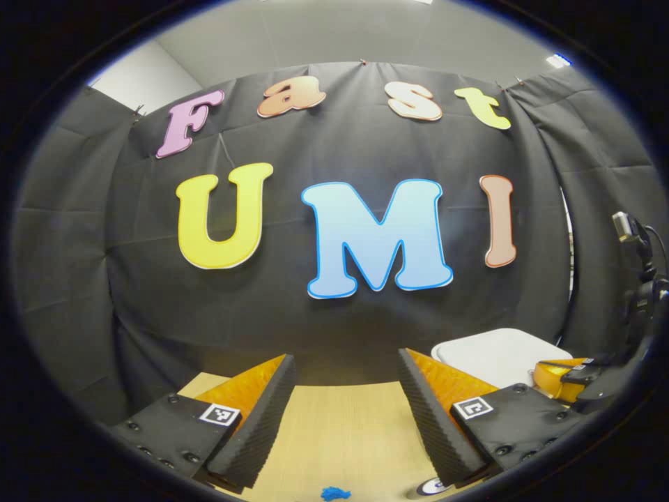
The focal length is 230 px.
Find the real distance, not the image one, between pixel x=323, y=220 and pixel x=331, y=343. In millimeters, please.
414 mm
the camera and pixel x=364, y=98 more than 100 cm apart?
no
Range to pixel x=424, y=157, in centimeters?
57.0 cm
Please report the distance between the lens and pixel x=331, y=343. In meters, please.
0.627 m
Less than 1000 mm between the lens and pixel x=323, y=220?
yes
